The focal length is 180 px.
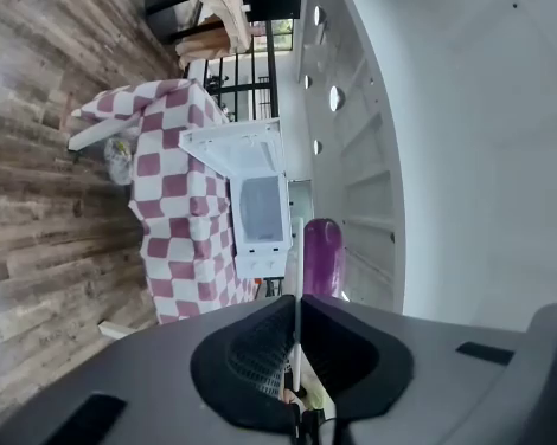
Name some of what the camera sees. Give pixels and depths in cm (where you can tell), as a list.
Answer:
- eggplant (321, 258): 14.5 cm
- plate (298, 260)

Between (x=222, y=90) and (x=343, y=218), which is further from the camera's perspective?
(x=343, y=218)

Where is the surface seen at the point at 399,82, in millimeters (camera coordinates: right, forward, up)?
(1325, 1366, 1545)

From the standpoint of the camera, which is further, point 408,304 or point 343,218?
point 343,218

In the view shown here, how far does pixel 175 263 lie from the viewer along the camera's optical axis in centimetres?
52.0

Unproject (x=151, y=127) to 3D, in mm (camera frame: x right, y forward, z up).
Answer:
(-412, 464, 293)

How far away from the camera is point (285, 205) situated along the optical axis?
0.733 meters

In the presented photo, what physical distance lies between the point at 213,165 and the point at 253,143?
19.3 cm

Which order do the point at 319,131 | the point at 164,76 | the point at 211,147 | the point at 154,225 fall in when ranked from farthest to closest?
the point at 319,131
the point at 164,76
the point at 154,225
the point at 211,147

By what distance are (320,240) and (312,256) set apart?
15 millimetres

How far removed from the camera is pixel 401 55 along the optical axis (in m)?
1.320

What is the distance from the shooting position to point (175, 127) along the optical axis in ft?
1.514

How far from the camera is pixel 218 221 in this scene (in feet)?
2.112

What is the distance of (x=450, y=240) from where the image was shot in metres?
1.504

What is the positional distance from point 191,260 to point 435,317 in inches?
104.07

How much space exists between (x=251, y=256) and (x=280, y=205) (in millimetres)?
240

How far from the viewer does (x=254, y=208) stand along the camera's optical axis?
76.1cm

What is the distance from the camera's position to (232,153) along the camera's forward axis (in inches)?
18.20
